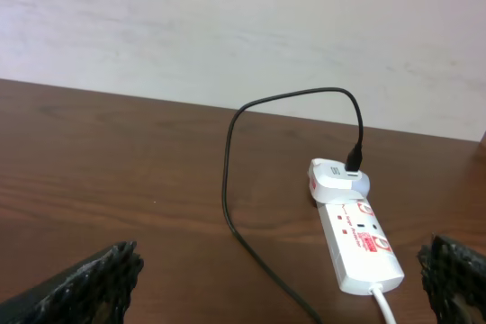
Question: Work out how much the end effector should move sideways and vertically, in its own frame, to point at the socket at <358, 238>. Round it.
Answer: right by 3 inches, down by 5 inches

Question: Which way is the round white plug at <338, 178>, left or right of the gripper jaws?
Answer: right

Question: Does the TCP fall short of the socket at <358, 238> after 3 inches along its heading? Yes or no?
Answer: yes

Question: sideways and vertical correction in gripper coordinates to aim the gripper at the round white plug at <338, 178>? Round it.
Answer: right by 3 inches, down by 4 inches

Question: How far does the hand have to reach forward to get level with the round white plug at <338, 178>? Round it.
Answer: about 9 inches

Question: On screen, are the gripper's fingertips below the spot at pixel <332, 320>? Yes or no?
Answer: no

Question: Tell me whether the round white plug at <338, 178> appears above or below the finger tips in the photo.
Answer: above

